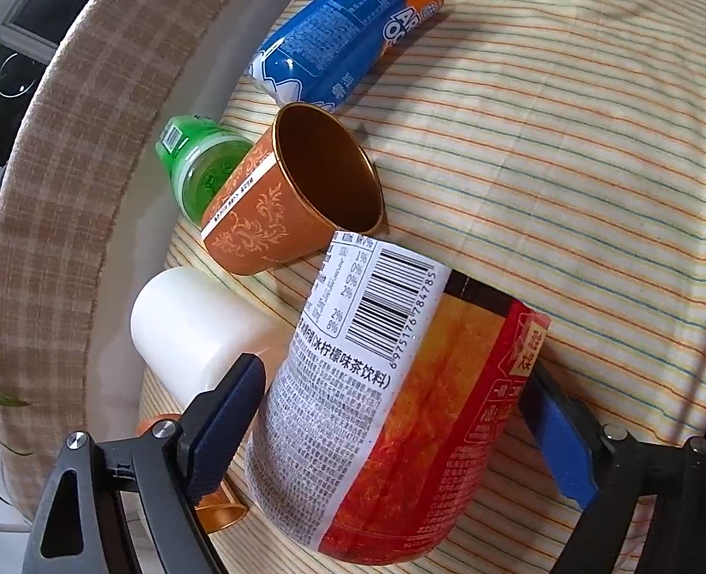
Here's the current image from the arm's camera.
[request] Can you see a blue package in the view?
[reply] Yes, there is a blue package near the top.
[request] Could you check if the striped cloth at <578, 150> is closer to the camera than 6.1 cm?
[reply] nope
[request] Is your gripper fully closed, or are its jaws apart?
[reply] My gripper's jaws are apart.
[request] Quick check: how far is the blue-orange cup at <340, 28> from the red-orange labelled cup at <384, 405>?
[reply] Estimated: 18.3 cm.
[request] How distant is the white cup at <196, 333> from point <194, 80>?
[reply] Looks like 26.1 cm.
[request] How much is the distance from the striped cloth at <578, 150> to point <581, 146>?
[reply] Straight line: 0.3 cm.
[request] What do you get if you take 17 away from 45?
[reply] Twenty-eight
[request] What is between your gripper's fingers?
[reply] A labelled drink container
